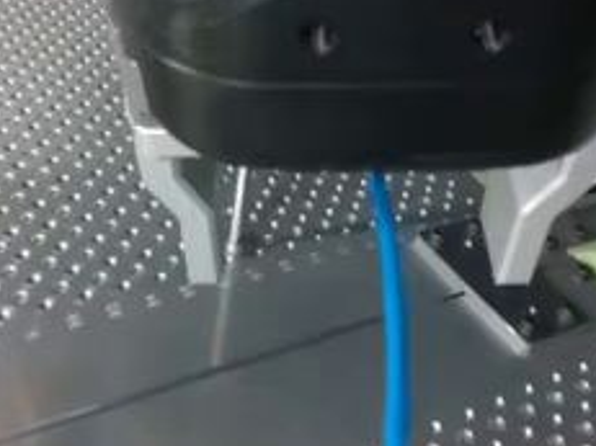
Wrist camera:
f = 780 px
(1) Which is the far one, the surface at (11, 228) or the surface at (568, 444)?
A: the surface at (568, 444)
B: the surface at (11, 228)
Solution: B
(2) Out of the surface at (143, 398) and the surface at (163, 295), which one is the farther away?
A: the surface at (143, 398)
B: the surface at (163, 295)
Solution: B
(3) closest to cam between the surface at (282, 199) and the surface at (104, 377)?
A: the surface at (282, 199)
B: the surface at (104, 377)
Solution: B
